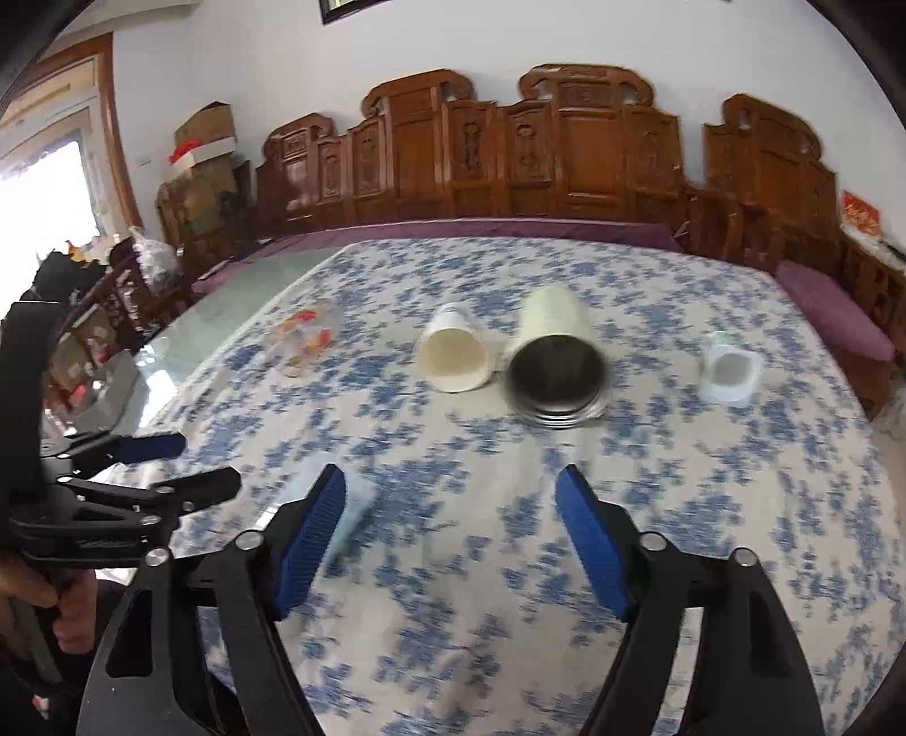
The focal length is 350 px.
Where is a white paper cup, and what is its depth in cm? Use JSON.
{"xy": [454, 361], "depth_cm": 33.4}
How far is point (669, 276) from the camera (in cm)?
49.2
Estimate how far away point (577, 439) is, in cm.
27.9
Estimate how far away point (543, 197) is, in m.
1.145
